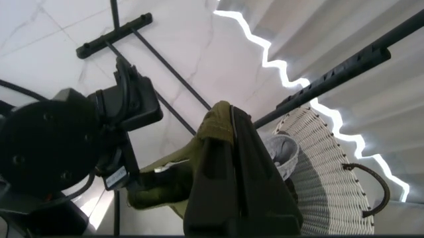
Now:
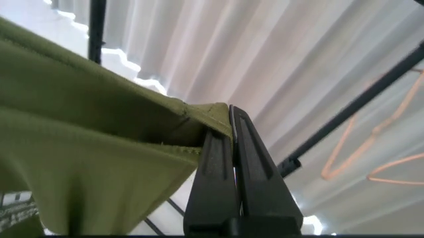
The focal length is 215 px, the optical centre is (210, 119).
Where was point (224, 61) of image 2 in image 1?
out of view
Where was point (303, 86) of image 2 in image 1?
out of view
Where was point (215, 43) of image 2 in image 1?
out of view
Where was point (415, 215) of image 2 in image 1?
out of view
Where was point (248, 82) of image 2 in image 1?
out of view
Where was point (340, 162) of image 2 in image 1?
[416, 77]
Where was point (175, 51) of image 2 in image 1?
out of view
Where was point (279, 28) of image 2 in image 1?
out of view
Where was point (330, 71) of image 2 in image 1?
out of view
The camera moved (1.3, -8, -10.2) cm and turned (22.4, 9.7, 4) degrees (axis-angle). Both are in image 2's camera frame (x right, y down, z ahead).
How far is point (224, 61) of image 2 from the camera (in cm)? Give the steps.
Same point in image 1: out of view, so can't triangulate
Depth ~ 123.8 cm
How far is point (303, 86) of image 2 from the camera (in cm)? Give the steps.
Same point in image 1: out of view, so can't triangulate
Depth ~ 105.9 cm
